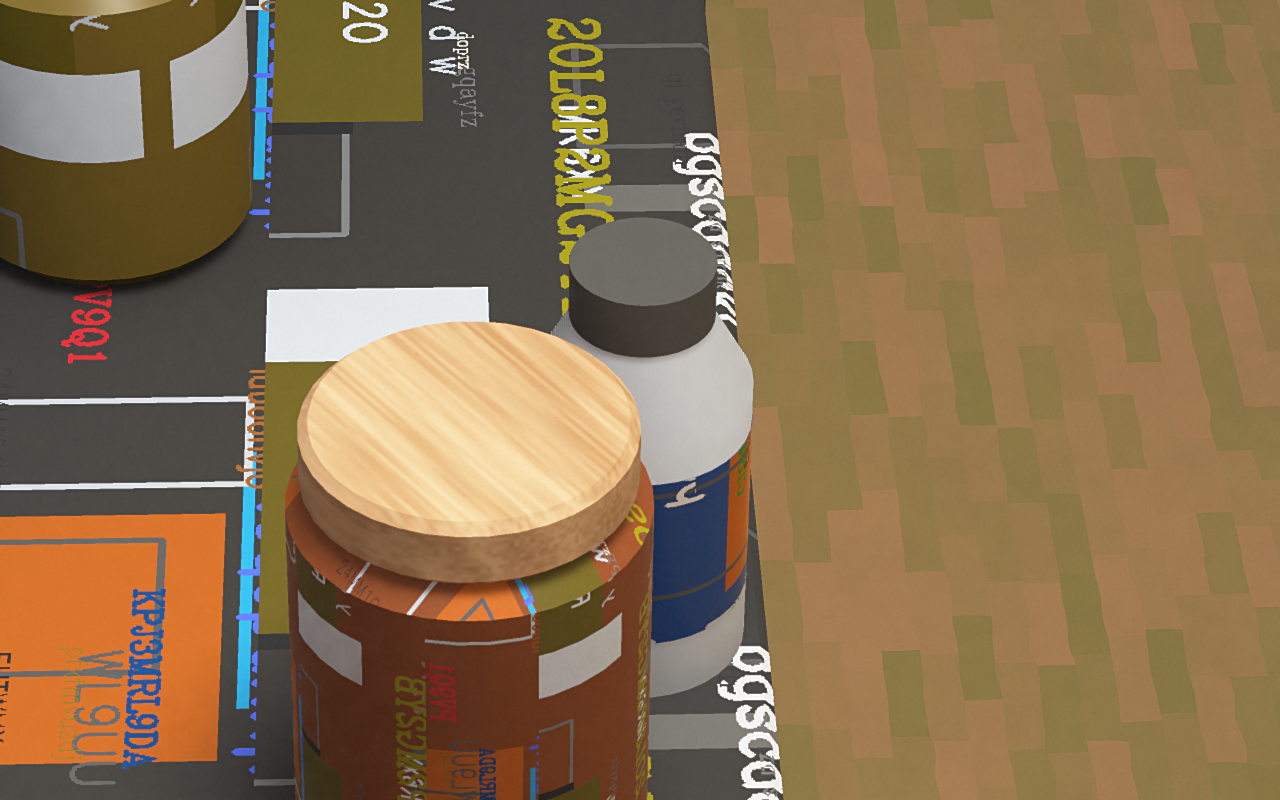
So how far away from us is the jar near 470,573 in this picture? 896 millimeters
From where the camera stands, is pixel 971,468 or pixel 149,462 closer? pixel 149,462
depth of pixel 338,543 905 millimeters
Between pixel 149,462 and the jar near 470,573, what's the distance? 196 millimeters
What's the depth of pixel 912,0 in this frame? 2616 millimeters
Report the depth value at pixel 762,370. 2356 millimeters
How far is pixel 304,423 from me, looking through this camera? 914 millimeters
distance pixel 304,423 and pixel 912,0 1729 millimeters
